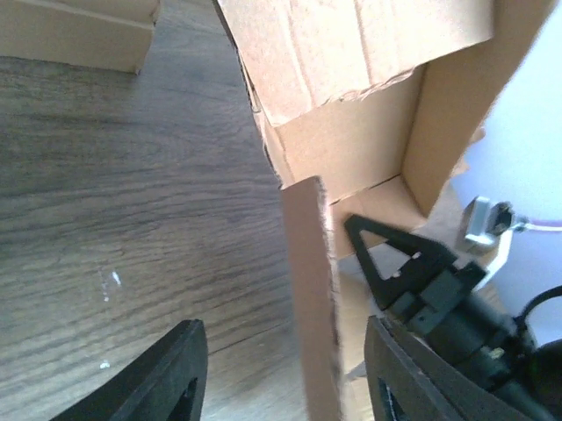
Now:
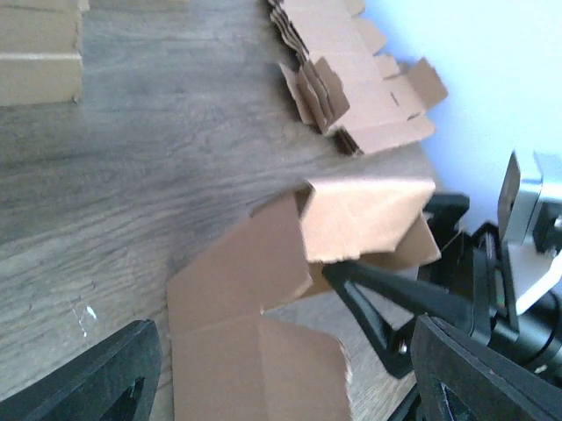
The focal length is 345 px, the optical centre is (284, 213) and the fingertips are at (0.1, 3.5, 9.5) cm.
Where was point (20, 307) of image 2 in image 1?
[49, 258]
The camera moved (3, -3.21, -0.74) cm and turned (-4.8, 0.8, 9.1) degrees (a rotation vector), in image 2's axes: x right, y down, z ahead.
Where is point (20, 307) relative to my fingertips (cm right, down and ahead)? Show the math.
In image 1: (49, 258)
Lens distortion: small
Corrected for the turn = (49, 258) rotated by (4.8, -0.8, -9.1) degrees = (53, 266)
Parallax in y = 266 - 307 = -41 px
Pixels from centre = 266 - 213 = 53 px
Depth = (focal length × move down - pixels from centre × move ahead) / parallax = (345 × (-3.21) - 53 × (-0.74)) / (-41) = (-1107.45 - (-39.22)) / (-41) = -1068.23 / (-41) = 26.1 cm
Right of the camera ≈ -20.3 cm
Down from the camera ≈ 7.2 cm
Offset = (right, down, depth) - fingertips = (-20.3, 7.2, 26.1) - (0.1, 3.5, 9.5) = (-20.4, 3.7, 16.6) cm
Between the fingers? no
